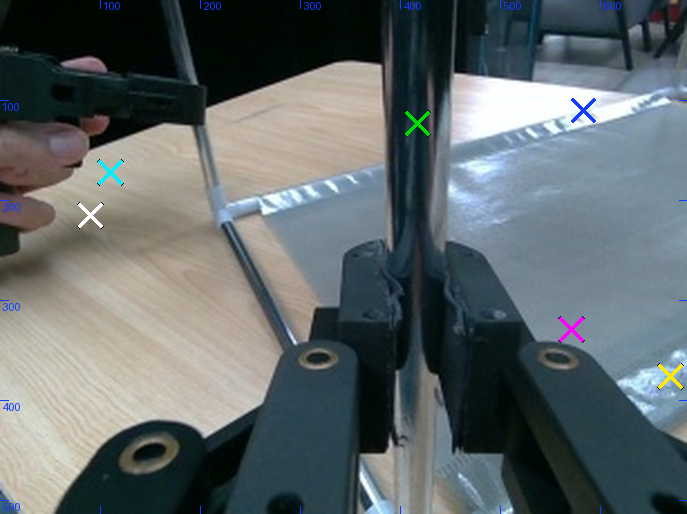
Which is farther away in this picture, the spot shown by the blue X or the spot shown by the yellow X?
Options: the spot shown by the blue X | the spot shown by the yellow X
the spot shown by the blue X
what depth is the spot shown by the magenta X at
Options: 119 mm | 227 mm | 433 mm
227 mm
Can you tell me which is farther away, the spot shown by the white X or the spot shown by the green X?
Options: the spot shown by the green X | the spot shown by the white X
the spot shown by the white X
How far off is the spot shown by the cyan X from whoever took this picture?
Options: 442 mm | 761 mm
442 mm
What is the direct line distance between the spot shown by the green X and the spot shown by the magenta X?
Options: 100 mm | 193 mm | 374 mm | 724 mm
193 mm
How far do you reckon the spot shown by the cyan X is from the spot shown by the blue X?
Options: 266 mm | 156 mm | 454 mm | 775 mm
454 mm
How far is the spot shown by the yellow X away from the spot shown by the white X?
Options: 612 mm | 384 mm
384 mm
